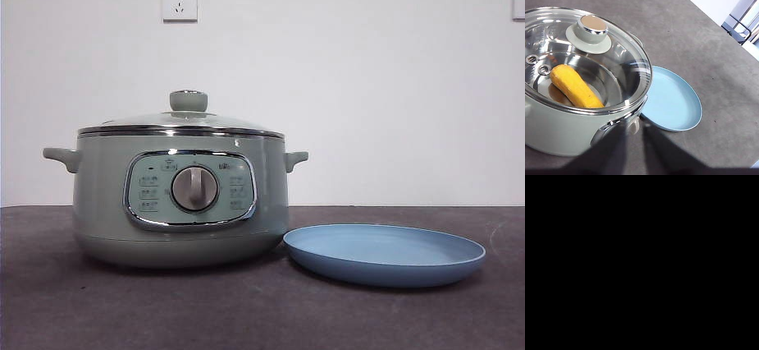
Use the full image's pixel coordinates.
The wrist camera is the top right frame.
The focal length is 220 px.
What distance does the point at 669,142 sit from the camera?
0.100m

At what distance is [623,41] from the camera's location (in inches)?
17.20

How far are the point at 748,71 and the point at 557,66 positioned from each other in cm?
71.1

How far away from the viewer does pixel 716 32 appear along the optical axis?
3.230 feet

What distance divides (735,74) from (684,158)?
774mm

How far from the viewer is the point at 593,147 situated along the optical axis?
0.094 meters

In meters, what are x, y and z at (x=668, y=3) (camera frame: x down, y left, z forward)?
(-0.373, -0.115, 0.993)

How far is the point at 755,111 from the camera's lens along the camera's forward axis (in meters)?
0.689

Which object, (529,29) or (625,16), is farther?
(625,16)

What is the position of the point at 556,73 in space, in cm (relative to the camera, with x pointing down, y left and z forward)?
(-2.3, 14.5, 37.7)

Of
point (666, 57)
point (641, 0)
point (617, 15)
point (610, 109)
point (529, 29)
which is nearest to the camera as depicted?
point (610, 109)

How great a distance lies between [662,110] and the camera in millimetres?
526

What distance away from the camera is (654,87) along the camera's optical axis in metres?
0.567

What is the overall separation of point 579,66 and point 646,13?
0.495m

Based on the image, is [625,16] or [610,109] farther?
[625,16]

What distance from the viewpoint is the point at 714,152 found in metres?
0.510

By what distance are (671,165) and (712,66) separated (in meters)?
0.732

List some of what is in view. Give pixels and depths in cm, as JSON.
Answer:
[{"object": "corn", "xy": [575, 87], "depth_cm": 37.1}, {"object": "lid", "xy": [572, 55], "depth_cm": 41.4}]
